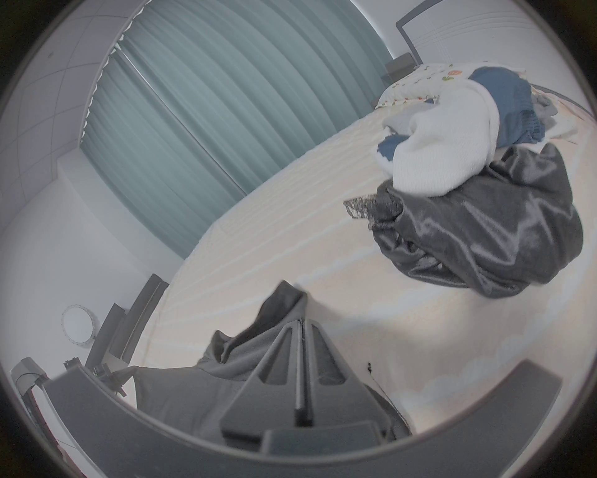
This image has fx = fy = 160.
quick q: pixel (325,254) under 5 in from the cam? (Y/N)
N.

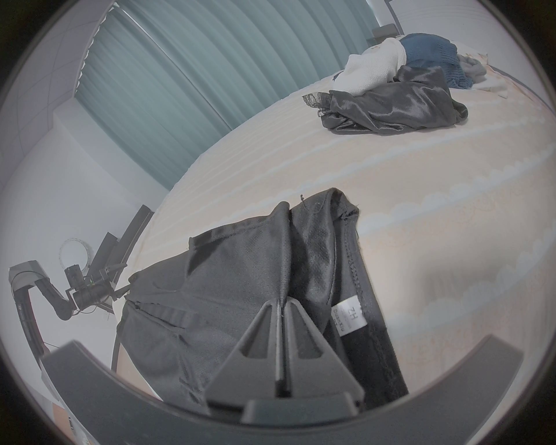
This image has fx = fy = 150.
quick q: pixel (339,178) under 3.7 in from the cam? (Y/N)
N.

